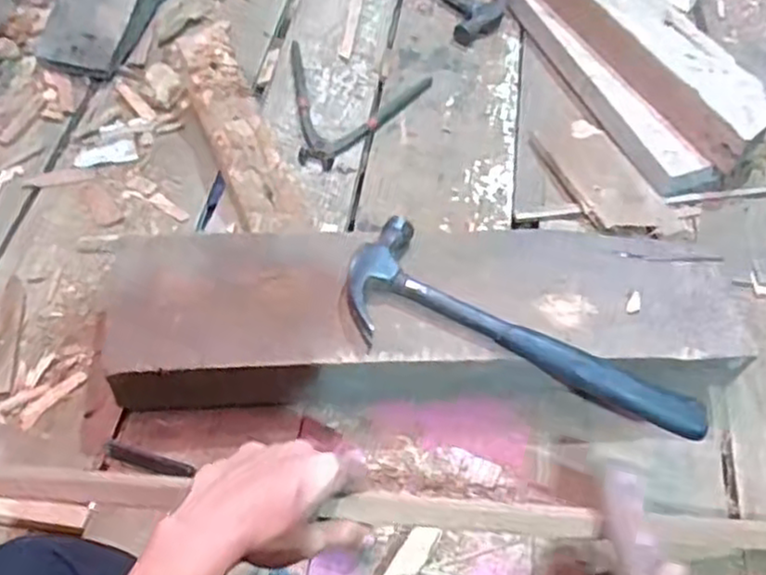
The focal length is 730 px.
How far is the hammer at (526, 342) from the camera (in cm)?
63.5
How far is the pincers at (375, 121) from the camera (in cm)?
89.6
